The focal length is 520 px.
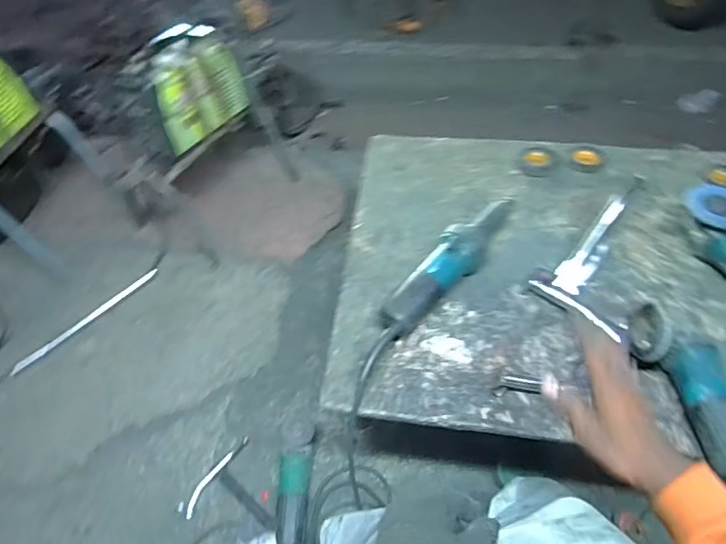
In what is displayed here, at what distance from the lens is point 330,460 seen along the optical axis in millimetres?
1126

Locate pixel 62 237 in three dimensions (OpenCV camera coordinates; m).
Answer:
(-0.916, -0.103, 1.562)

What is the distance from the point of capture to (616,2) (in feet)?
7.22

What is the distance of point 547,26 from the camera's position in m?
2.29

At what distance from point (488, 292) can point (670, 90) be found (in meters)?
1.42

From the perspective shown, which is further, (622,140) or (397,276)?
(622,140)

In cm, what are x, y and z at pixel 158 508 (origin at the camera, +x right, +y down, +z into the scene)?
(-43.1, 49.8, 107.7)

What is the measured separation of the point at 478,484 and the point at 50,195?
151.5cm

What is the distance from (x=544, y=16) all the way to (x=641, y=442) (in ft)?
7.53

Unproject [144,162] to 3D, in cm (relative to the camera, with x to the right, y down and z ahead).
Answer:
(-53.3, -26.6, 125.2)

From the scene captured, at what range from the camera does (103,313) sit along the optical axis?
4.379 ft

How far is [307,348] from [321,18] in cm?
167.9

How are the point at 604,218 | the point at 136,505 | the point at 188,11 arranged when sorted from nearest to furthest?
the point at 604,218 < the point at 136,505 < the point at 188,11

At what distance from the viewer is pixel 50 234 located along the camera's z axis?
1.58 metres

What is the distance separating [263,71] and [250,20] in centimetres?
16.3

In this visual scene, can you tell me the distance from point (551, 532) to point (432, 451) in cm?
52.7

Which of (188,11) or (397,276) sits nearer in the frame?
(397,276)

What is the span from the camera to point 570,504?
25.34 inches

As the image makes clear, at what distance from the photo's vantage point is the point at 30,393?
1225 millimetres

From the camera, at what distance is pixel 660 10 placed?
2224 millimetres

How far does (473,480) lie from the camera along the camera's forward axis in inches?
42.55

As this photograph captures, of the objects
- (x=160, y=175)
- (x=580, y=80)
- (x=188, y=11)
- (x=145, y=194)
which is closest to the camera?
(x=160, y=175)

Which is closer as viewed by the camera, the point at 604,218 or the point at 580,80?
the point at 604,218
